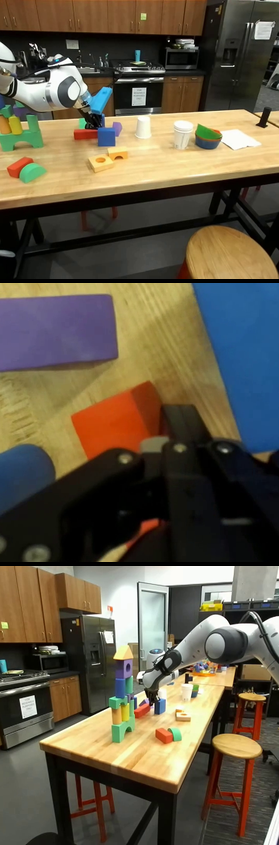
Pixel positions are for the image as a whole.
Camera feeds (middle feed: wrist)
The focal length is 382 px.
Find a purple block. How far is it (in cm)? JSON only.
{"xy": [44, 334], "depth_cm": 20.1}
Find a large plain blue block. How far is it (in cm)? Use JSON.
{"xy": [278, 331], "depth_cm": 12.3}
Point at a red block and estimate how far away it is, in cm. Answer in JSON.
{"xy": [111, 417], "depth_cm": 18.5}
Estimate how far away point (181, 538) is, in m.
0.078
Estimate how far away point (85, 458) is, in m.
0.240
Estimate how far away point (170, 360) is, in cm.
20.8
